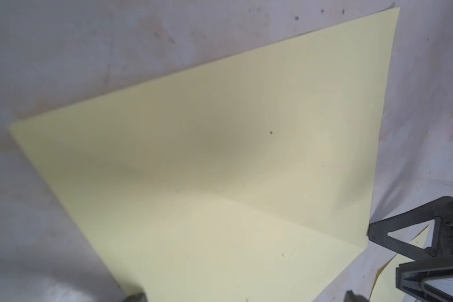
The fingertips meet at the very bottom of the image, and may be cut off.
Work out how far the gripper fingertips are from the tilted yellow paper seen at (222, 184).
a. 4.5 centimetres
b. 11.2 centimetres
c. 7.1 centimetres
a
